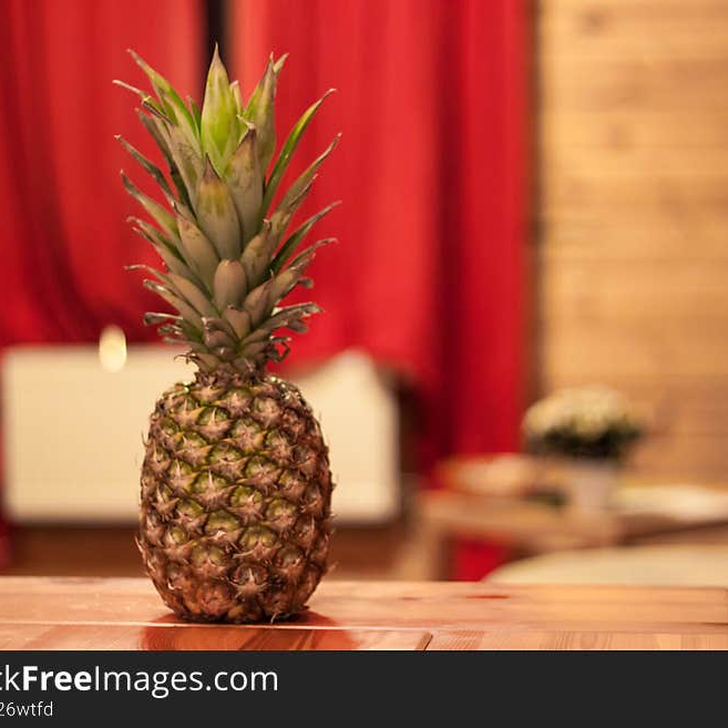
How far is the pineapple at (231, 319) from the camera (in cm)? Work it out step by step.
Edge pixels: (217, 49), (242, 624)
Actual size: about 39.9 cm
Size in the image = sqrt((242 - 217)^2 + (624 - 49)^2) = 576 px
Focal length: about 1350 px
Distance = focal length * actual size / size in the image = 1350 * 39.9 / 576 = 93.5 cm
